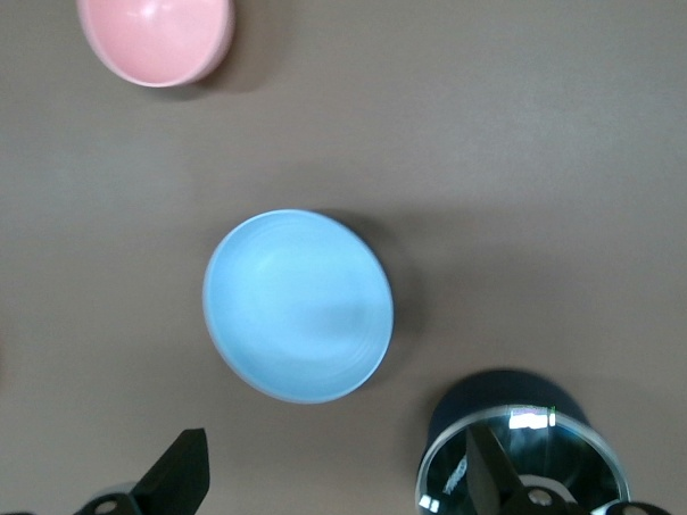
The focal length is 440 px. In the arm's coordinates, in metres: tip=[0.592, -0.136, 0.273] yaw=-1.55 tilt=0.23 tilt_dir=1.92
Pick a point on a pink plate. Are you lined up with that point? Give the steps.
Pink plate: pixel (155, 42)
Going straight down, the gripper lands at: (415, 281)
Error right in the picture ≈ -0.248 m
Error up in the picture ≈ 0.232 m
Picture right, in the arm's axes = (cos(yaw), sin(yaw)) = (cos(-1.55), sin(-1.55)) = (0.021, -1.000)
Picture up, in the arm's axes = (-sin(yaw), cos(yaw)) = (1.000, 0.021)
Move = error right * picture right + error up * picture up = -0.248 * (0.021, -1.000) + 0.232 * (1.000, 0.021) = (0.227, 0.253) m
New position = tip + move = (0.592, -0.136) + (0.227, 0.253) = (0.819, 0.117) m
Distance to move = sqrt(0.227^2 + 0.253^2) = 0.340 m
Lined up (within 0.02 m)? 0.340 >= 0.02, so no
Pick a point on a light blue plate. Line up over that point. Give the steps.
Light blue plate: pixel (297, 295)
Going straight down, the gripper lands at: (415, 281)
Error right in the picture ≈ -0.122 m
Error up in the picture ≈ -0.017 m
Picture right, in the arm's axes = (cos(yaw), sin(yaw)) = (cos(-1.55), sin(-1.55)) = (0.021, -1.000)
Picture up, in the arm's axes = (-sin(yaw), cos(yaw)) = (1.000, 0.021)
Move = error right * picture right + error up * picture up = -0.122 * (0.021, -1.000) + (-0.017) * (1.000, 0.021) = (-0.020, 0.122) m
New position = tip + move = (0.592, -0.136) + (-0.020, 0.122) = (0.572, -0.014) m
Distance to move = sqrt((-0.020)^2 + 0.122^2) = 0.124 m
Lined up before the move (within 0.02 m)? 0.124 >= 0.02, so no
